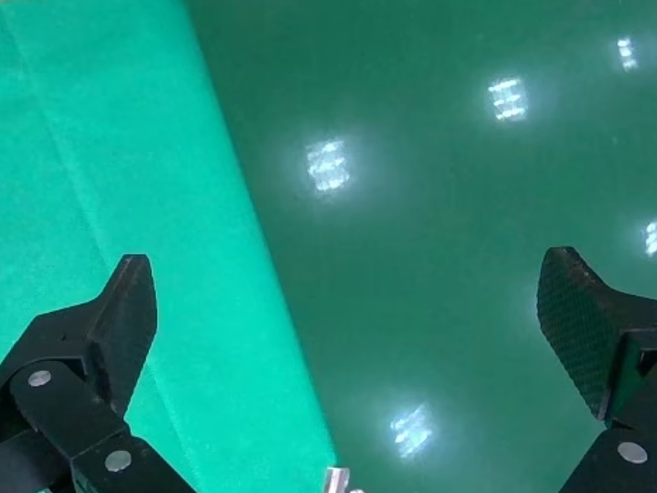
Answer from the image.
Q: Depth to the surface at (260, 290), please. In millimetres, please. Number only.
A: 414
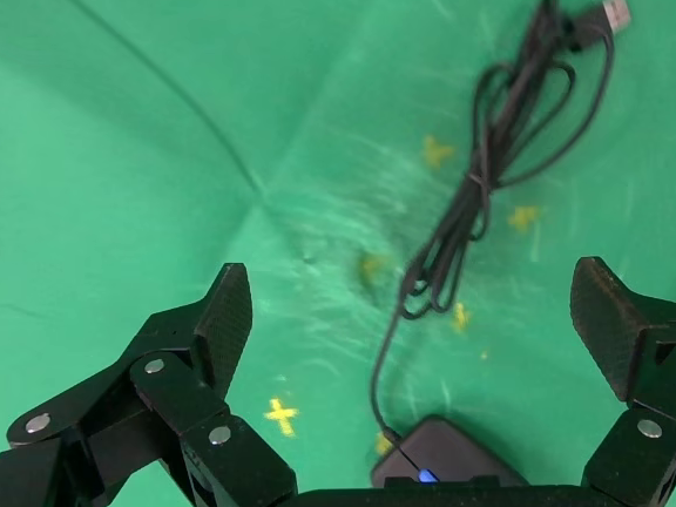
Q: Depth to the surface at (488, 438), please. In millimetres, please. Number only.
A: 272
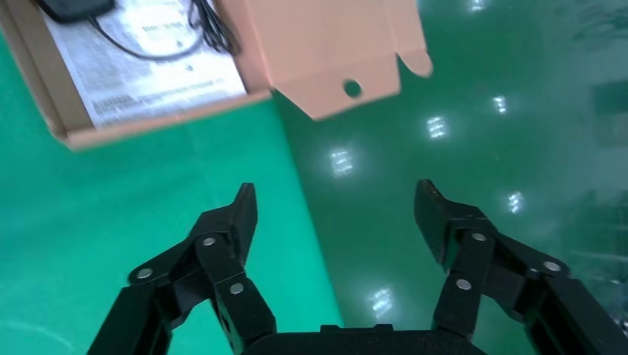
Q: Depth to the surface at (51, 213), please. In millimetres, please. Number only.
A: 264
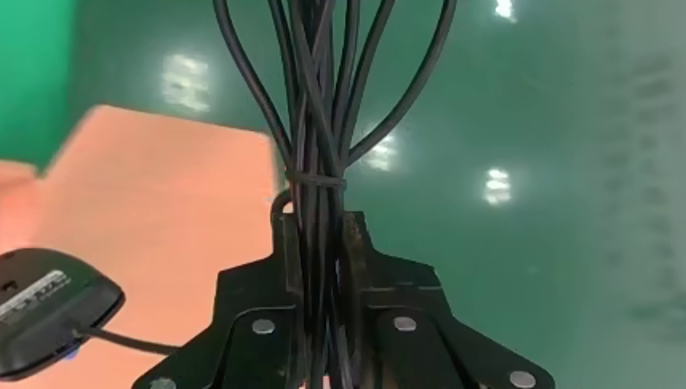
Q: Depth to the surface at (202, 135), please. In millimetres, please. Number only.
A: 438
